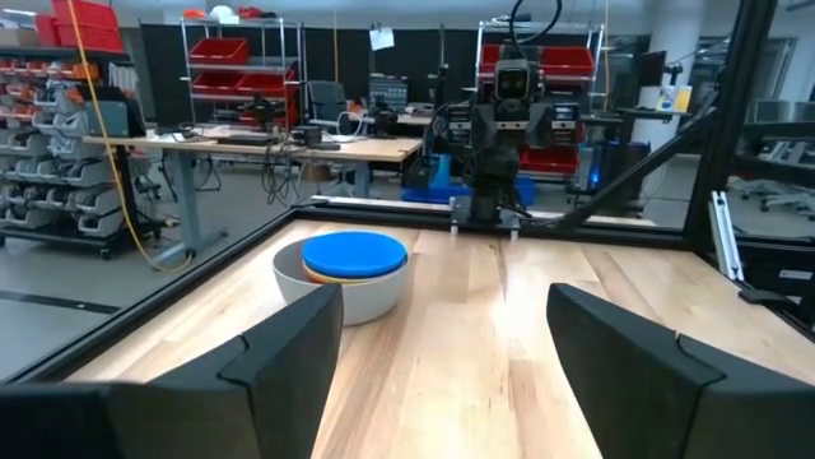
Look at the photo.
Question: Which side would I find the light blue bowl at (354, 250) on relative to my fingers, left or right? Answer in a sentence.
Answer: That's left.

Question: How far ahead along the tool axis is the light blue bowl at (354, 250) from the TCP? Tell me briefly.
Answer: Still 367 millimeters.

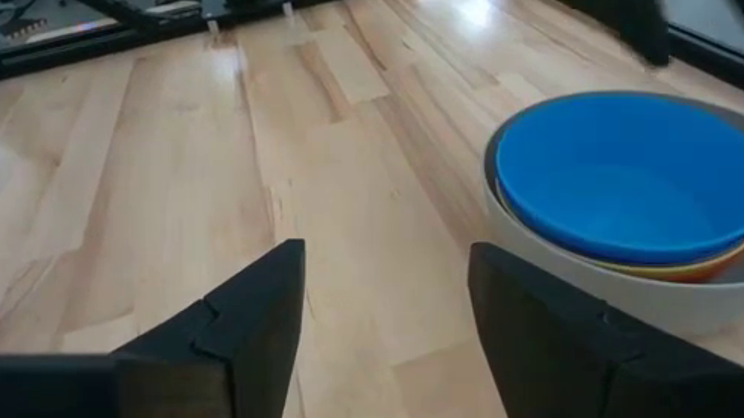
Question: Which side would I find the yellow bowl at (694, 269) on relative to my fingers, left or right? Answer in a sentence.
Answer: That's right.

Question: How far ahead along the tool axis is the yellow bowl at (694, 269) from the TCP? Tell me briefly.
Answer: Still 78 millimeters.

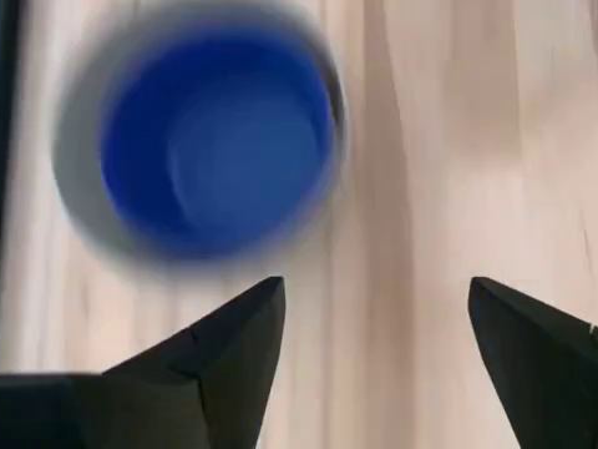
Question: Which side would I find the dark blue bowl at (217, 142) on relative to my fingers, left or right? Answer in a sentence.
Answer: That's left.

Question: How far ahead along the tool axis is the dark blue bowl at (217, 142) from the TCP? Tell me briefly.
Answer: Still 154 millimeters.

